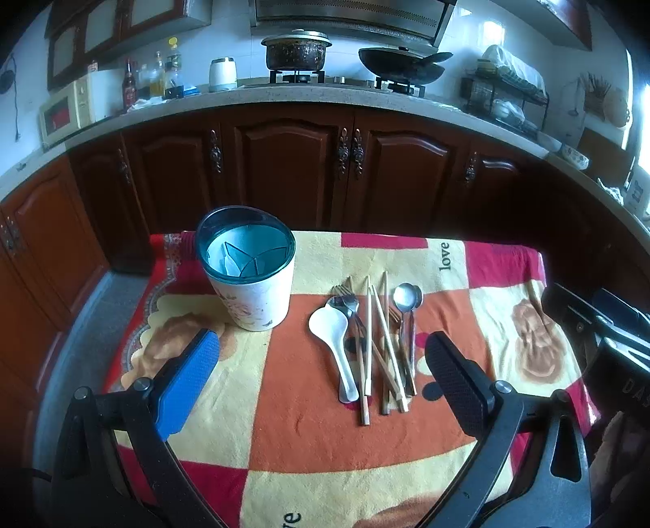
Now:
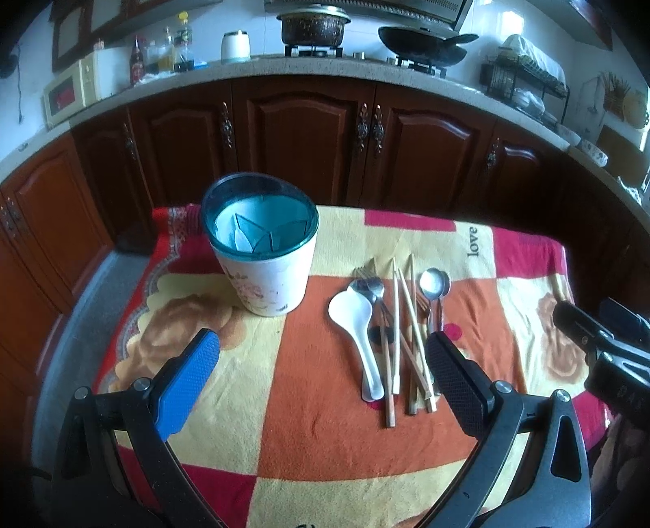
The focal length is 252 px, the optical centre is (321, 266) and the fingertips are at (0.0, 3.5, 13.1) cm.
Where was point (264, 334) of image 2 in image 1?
[252, 346]
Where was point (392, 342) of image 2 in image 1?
[365, 351]
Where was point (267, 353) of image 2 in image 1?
[255, 362]
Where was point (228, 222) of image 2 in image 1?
[218, 250]
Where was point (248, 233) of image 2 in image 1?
[236, 259]
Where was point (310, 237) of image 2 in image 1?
[288, 261]
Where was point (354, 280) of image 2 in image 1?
[332, 297]
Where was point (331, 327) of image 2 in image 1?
[312, 339]
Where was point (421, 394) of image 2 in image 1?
[393, 396]
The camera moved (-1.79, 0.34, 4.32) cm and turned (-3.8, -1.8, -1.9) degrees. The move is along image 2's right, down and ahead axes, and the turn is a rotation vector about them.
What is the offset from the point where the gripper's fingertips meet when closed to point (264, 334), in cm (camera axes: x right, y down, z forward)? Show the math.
Match in image 1: (252, 346)
Lens distortion: small
Corrected for the turn = (252, 346) rotated by (3.8, 1.8, 1.9) degrees = (259, 325)
Disparity in y = 325 − 334 = -9 px, too small to triangulate
Depth ≈ 29.0 cm
Right of the camera ≈ -6.9 cm
Down from the camera ≈ 8.3 cm
Offset = (right, down, depth) − fingertips = (-6.9, 8.3, 29.0) − (0.0, 3.5, 13.1) = (-6.9, 4.8, 15.9) cm
Between the fingers? no
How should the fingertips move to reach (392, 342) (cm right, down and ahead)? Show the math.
Match in image 1: (365, 351)
Lens distortion: too large to triangulate
Depth ≈ 27.8 cm
Right of the camera ≈ 8.4 cm
Down from the camera ≈ 9.1 cm
Offset = (right, down, depth) − fingertips = (8.4, 9.1, 27.8) − (0.0, 3.5, 13.1) = (8.4, 5.6, 14.7) cm
Between the fingers? no
